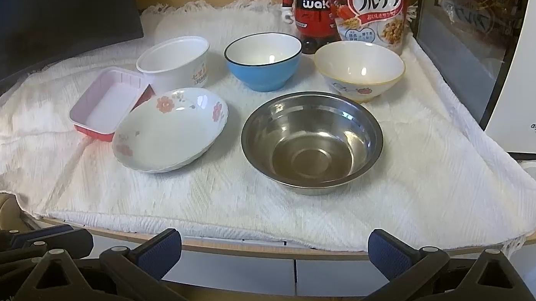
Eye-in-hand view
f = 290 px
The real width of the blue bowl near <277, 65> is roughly 12 centimeters.
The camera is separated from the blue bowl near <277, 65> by 44 centimeters.
